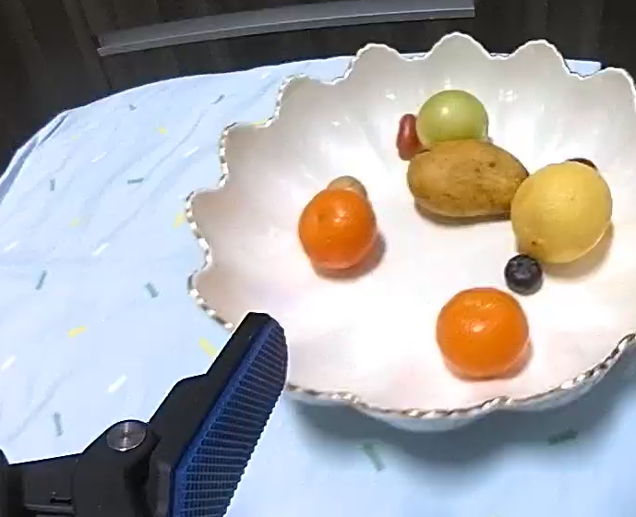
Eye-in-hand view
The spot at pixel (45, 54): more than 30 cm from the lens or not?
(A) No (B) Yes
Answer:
B
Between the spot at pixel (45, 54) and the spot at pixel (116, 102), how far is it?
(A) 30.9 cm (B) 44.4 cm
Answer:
B
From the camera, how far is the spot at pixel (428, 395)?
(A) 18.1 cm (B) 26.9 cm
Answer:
B
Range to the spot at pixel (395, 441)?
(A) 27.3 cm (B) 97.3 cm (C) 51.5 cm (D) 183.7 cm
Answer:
A
